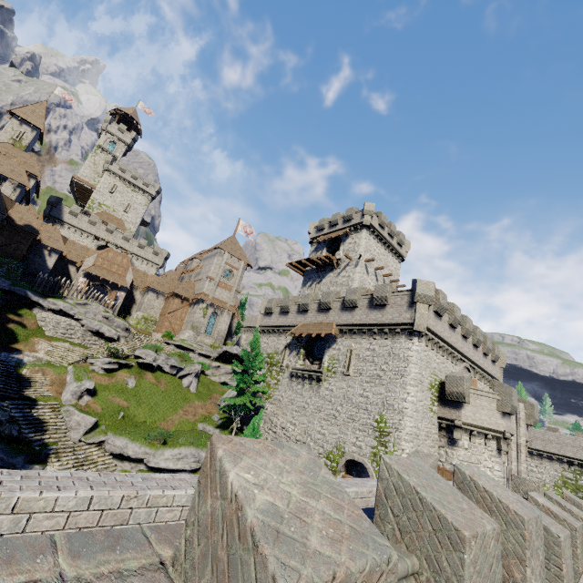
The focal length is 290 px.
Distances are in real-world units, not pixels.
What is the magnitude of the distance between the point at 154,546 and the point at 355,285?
34219mm

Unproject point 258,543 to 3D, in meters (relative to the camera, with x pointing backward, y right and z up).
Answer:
(-1.87, -0.21, -1.62)

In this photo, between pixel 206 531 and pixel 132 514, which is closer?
pixel 206 531

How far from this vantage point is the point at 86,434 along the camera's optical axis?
2219 centimetres

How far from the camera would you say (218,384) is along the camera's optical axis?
128 ft

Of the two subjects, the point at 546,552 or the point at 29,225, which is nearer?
the point at 546,552

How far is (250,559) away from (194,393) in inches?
1403

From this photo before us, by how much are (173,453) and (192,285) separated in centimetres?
3084

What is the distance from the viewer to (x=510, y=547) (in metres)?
5.18

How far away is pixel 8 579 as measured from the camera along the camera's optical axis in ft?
6.06

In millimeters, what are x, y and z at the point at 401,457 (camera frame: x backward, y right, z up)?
(-4766, 1795, -2718)

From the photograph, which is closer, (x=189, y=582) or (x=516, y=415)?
(x=189, y=582)

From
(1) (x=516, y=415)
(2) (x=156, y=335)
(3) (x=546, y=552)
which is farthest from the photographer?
(2) (x=156, y=335)

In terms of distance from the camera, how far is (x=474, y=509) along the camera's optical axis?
4246mm

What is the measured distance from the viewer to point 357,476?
27297 millimetres

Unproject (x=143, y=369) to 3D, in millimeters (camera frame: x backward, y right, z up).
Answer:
(-31547, -16020, -8429)

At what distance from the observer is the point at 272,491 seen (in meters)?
2.36

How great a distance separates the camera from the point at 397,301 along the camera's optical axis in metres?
23.4

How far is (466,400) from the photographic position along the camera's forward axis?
21.2 metres

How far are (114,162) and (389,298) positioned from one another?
65.8 m

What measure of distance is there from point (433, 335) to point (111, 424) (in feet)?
89.2

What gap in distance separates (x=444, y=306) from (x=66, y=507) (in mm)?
24540

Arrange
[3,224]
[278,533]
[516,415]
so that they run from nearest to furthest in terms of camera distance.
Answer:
1. [278,533]
2. [516,415]
3. [3,224]
